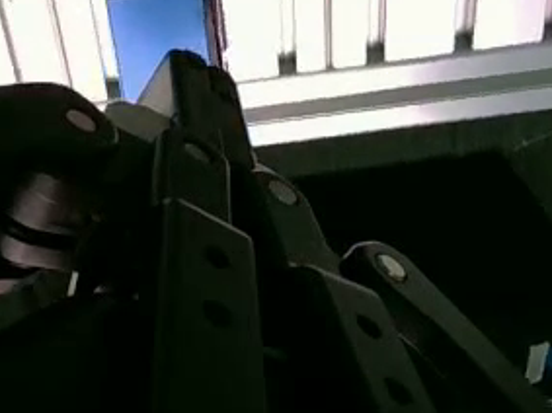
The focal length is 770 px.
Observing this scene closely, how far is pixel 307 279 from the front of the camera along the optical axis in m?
0.10

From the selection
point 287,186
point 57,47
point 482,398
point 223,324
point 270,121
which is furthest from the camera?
point 270,121

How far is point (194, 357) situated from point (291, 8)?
0.922 feet

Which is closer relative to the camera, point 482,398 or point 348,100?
point 482,398

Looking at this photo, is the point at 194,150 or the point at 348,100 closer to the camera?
the point at 194,150

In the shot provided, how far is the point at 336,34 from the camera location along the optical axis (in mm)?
350

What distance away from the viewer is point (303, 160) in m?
1.40

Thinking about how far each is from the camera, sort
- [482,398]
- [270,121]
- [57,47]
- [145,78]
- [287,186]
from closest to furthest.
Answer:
[482,398] → [287,186] → [145,78] → [57,47] → [270,121]

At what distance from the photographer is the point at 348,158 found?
1.41 metres

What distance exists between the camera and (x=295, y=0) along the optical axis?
33.6 cm

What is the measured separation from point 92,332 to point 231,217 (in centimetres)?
3.6

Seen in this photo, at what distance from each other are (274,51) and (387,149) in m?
1.08

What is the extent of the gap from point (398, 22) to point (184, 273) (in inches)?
11.22

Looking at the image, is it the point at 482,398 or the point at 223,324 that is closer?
the point at 223,324

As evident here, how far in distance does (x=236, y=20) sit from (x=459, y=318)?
24.1 centimetres

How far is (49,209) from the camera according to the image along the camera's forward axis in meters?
0.11

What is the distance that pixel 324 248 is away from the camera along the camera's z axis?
0.12 m

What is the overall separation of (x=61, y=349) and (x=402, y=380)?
39 millimetres

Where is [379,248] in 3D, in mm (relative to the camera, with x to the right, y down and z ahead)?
(16, 6, 126)

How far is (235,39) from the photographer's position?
0.34 meters

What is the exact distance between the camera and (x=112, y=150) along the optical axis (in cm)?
11.2

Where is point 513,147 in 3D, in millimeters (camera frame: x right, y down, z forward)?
(411, -108, 1446)

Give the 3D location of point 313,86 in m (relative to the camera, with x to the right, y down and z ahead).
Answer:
(0.016, -0.056, 0.364)
